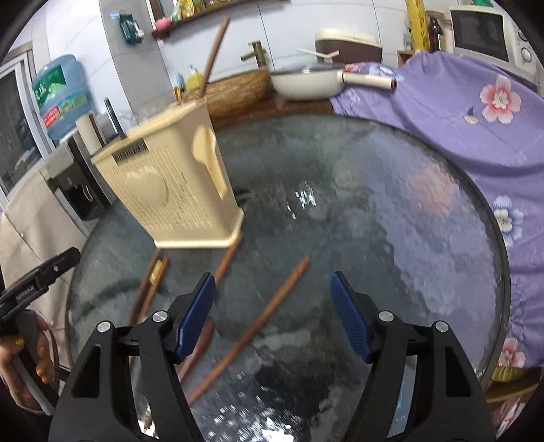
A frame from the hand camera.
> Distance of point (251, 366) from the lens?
14.2 centimetres
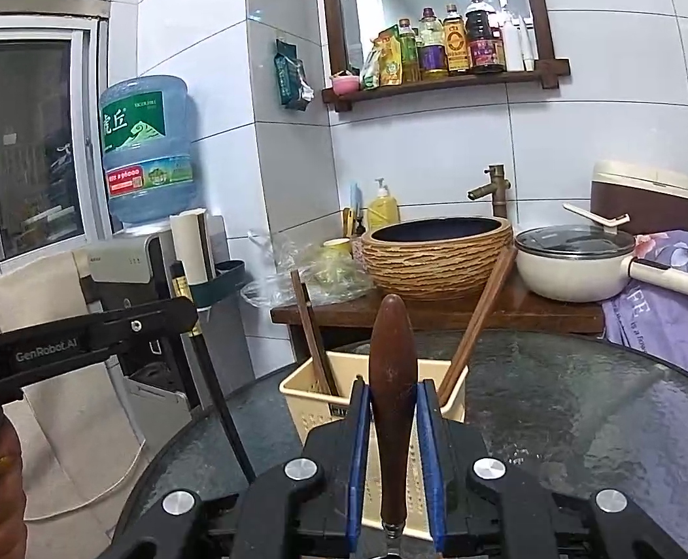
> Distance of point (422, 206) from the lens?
126.1 centimetres
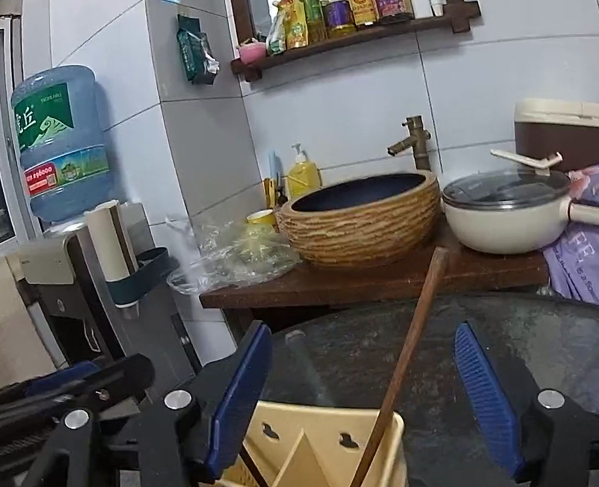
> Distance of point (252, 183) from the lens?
120.4 centimetres
